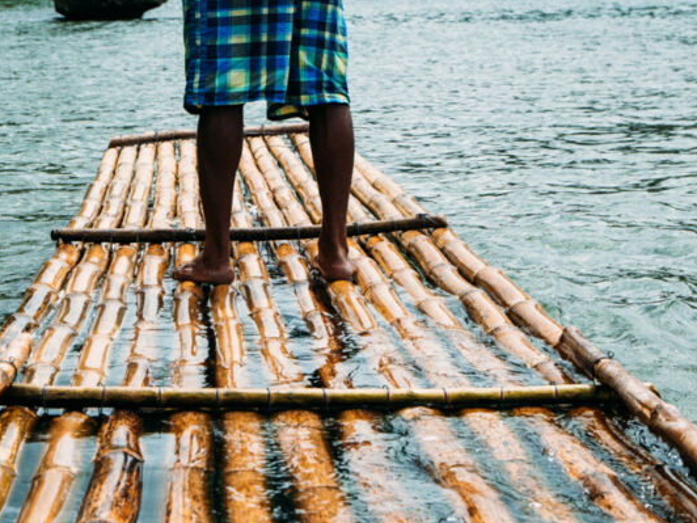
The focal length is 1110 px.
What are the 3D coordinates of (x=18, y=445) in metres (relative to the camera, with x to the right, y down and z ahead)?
(-0.60, 0.34, 2.00)

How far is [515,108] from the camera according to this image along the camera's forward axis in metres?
9.27

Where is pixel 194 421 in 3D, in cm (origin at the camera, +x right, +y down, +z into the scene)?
(-29, 31, 212)

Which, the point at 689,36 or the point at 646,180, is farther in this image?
the point at 689,36

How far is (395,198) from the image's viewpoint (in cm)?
436

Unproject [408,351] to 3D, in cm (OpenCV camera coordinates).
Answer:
(13, 21, 258)

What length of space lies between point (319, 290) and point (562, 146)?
4173 millimetres

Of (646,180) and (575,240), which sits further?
(646,180)

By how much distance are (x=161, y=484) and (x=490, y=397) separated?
0.70 meters

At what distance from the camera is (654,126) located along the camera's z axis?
7970mm

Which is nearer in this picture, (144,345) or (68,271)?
(144,345)

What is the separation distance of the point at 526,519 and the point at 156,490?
607mm

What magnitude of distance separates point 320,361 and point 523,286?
1.28 metres

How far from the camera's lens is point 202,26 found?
289 cm

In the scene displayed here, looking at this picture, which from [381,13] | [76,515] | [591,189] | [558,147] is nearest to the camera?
[76,515]

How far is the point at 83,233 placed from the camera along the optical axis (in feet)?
12.0

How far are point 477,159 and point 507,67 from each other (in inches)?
281

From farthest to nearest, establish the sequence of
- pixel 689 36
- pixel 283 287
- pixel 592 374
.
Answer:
pixel 689 36, pixel 283 287, pixel 592 374

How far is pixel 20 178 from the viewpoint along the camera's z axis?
217 inches

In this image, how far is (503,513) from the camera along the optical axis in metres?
1.79

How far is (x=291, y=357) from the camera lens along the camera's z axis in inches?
100.0

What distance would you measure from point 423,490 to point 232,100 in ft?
4.40

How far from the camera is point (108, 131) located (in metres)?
7.41
